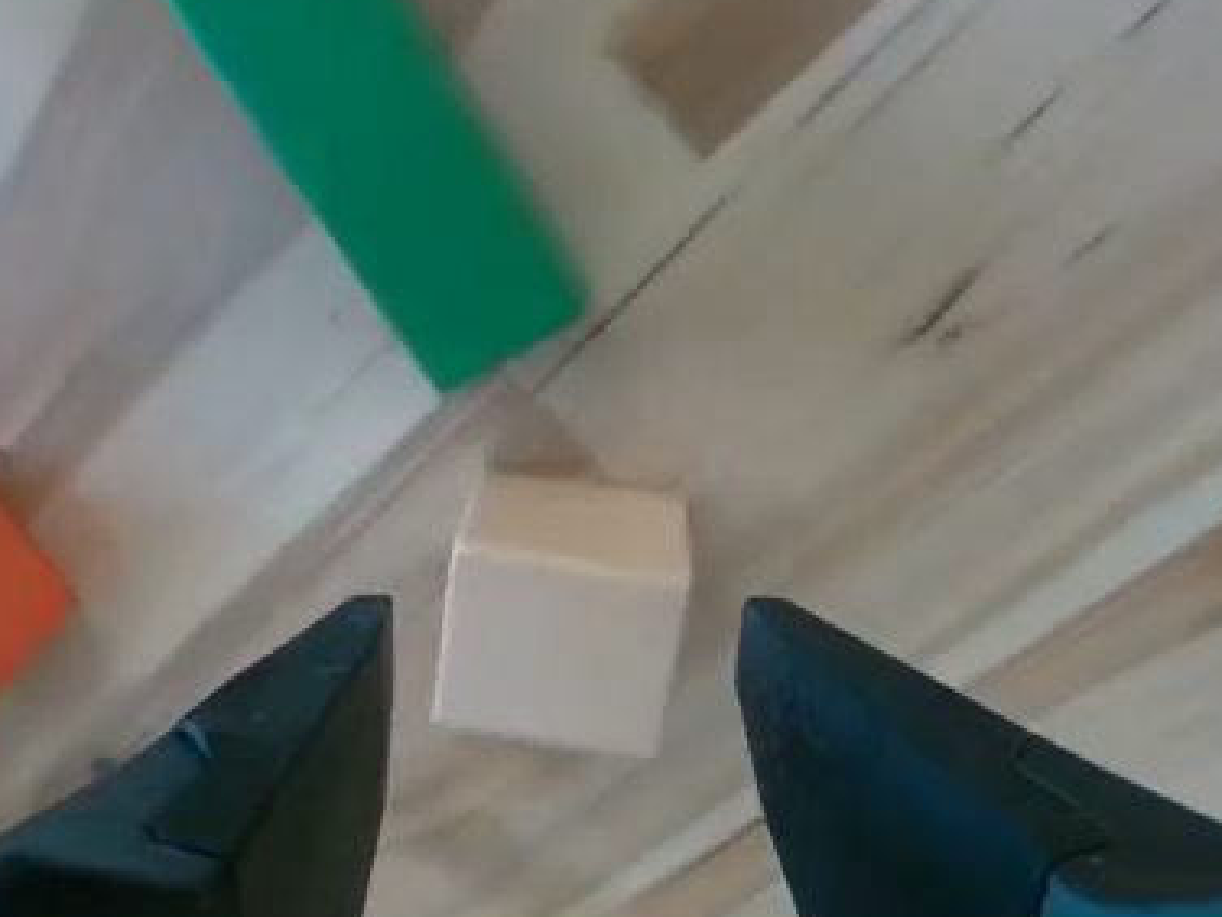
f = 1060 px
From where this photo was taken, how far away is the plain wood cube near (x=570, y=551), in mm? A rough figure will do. Close to 139 millimeters.
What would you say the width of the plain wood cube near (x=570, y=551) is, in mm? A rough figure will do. Roughly 31 millimeters.
